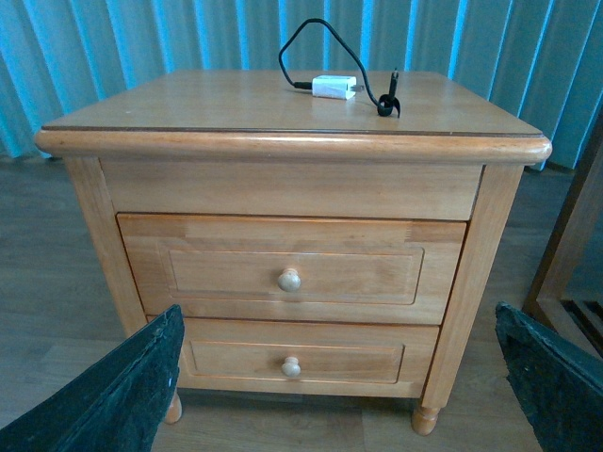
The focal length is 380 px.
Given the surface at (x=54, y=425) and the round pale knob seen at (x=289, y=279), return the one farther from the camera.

The round pale knob seen at (x=289, y=279) is more distant.

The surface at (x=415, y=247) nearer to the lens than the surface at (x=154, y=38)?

yes

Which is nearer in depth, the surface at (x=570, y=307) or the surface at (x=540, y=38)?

That would be the surface at (x=570, y=307).

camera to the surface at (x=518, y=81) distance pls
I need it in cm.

It's roughly 143.4 centimeters from the lens.

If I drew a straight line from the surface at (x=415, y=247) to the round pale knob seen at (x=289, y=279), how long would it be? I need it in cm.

Just about 14.0 centimeters.

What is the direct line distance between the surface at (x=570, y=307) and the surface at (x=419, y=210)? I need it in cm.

About 63.2 centimeters apart.

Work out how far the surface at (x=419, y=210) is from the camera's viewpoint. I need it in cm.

That's 37.9 centimeters.

